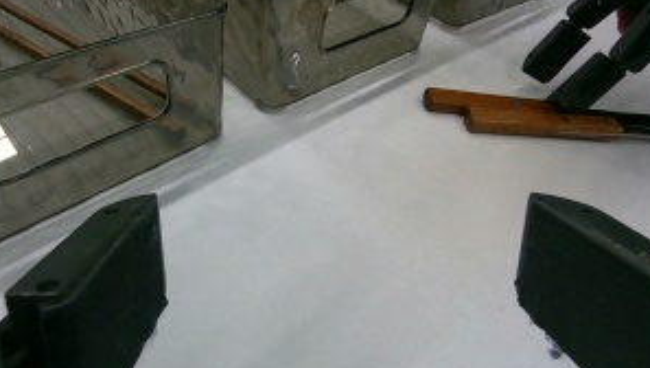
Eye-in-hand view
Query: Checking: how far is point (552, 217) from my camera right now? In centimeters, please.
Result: 8.9
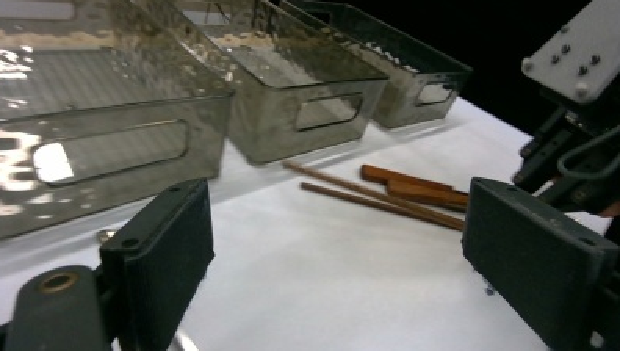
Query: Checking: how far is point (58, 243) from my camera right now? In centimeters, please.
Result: 19.5
